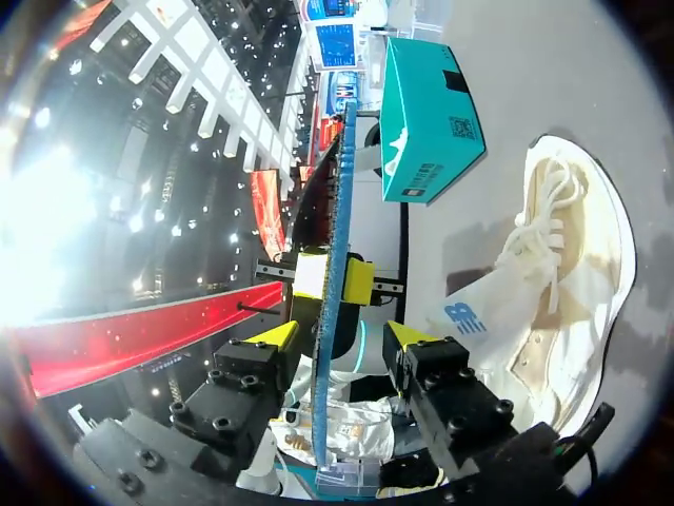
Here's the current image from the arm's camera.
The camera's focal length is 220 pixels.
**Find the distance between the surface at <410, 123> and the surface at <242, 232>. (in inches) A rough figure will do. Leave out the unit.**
260

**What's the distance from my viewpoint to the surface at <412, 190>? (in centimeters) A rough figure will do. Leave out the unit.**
53

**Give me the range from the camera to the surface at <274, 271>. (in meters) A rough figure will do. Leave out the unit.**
0.19

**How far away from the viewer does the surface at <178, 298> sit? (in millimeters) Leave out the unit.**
3968

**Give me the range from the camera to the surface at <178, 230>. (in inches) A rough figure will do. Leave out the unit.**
157

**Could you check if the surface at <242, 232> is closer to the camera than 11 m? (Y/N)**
Y.

